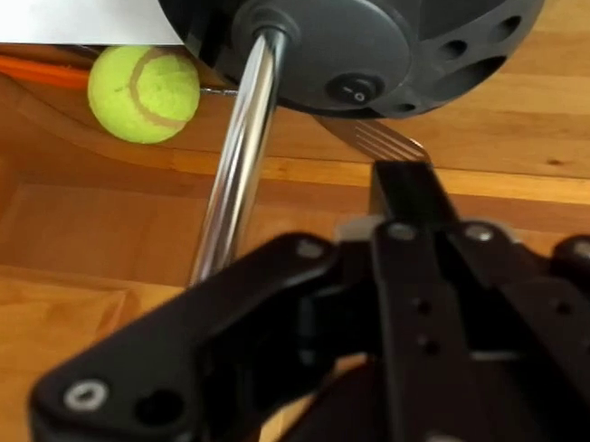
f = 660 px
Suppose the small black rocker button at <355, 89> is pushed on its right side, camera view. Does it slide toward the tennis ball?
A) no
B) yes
B
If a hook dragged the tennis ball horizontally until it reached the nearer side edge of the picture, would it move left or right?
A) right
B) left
B
